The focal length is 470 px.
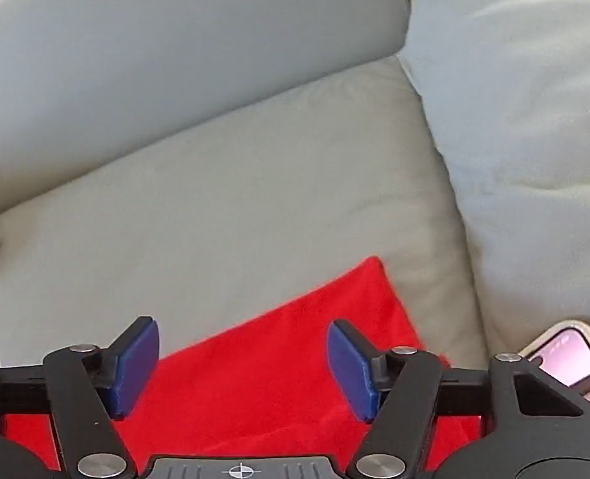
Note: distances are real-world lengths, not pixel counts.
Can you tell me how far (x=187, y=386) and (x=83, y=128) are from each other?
0.40 m

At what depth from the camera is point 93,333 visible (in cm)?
39.5

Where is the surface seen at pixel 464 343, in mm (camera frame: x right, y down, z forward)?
(110, 66, 285)

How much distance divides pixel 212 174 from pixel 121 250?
0.396 ft

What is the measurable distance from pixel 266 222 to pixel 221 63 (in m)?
0.22

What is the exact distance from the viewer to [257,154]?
1.506ft

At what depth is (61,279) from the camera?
0.46 metres

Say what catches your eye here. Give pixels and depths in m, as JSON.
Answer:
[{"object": "phone", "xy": [585, 373], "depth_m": 0.206}, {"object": "large grey cushion", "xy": [585, 107], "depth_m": 0.257}]

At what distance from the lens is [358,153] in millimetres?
412

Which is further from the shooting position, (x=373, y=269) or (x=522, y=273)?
(x=373, y=269)

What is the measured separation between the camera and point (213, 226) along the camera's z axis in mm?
422

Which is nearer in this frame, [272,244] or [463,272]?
[463,272]

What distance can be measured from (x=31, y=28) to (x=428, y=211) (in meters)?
0.53

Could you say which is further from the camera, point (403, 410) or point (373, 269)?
point (373, 269)

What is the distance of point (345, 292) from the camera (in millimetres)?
322

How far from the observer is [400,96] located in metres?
0.44

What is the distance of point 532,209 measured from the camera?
27.0 cm

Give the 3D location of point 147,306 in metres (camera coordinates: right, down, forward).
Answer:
(-0.126, 0.059, 0.392)
